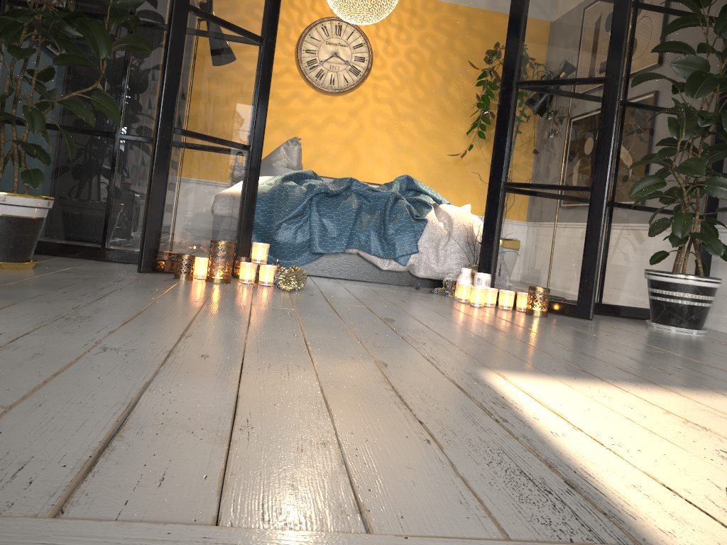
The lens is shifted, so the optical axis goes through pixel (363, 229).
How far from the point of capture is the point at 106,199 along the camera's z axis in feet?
10.4

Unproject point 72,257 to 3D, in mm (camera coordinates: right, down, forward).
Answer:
(-1449, 138, 3131)

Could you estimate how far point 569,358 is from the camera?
1.96 m

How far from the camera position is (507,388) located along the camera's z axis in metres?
1.43

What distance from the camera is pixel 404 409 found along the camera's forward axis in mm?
1149

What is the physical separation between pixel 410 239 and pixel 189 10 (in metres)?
1.75

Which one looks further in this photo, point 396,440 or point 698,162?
point 698,162

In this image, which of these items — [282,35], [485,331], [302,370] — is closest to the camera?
[302,370]

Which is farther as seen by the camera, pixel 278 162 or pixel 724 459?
pixel 278 162

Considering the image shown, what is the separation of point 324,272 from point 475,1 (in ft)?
12.1

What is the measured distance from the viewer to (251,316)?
200cm

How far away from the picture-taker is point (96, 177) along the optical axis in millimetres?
3154

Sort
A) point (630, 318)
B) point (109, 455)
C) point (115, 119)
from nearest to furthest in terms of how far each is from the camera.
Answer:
1. point (109, 455)
2. point (115, 119)
3. point (630, 318)

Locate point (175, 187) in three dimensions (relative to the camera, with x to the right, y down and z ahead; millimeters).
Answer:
(-856, -191, 2863)

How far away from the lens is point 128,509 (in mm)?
656

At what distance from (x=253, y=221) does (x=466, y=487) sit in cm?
258

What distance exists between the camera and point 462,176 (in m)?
6.20

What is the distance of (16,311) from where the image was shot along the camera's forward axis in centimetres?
163

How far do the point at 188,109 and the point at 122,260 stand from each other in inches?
34.3

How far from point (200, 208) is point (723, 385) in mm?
2232

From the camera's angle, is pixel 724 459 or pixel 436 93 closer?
pixel 724 459

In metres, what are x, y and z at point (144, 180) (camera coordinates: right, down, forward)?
(-1.11, -0.25, 3.19)

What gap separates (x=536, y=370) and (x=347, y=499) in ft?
3.45
